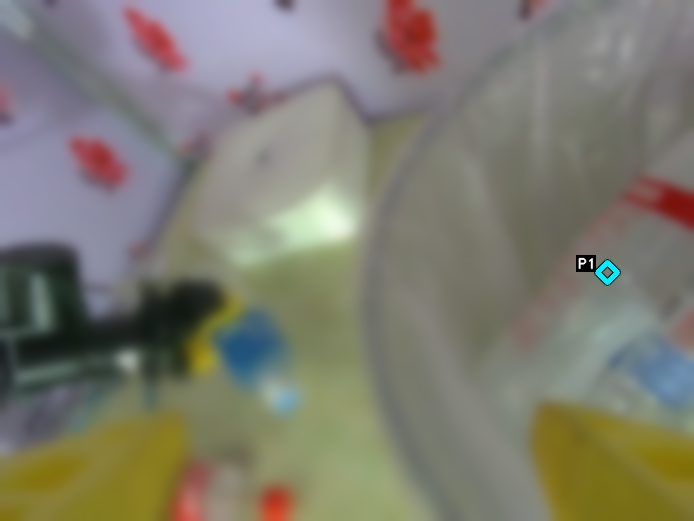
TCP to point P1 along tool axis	12.4 cm.
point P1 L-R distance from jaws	Right by 13.0 cm.
